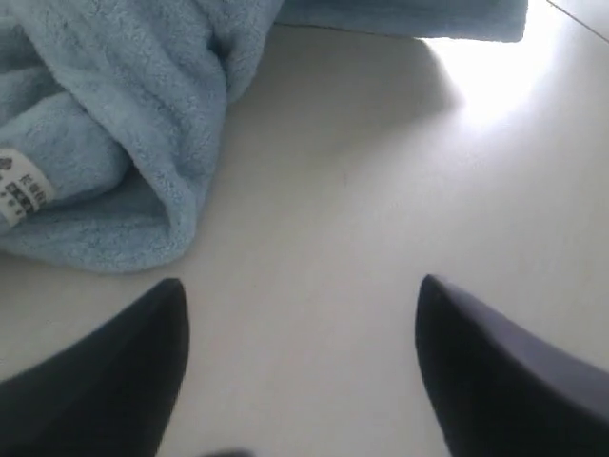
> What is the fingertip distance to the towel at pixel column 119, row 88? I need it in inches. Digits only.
6.1
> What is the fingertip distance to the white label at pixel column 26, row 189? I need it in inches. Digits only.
5.1
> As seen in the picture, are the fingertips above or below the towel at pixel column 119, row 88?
below
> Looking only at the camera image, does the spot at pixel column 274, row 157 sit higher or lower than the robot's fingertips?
higher
